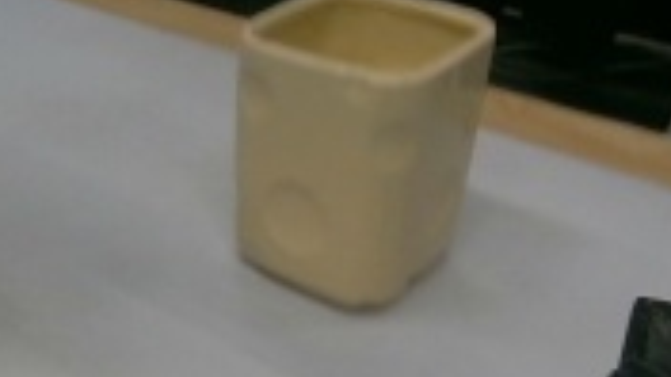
depth order point (341, 371) vs point (550, 188) - farther:
Point (550, 188).
depth difference (point (135, 59) farther than point (158, 203)):
14.9 cm.
depth of point (253, 55):
32.5 cm.
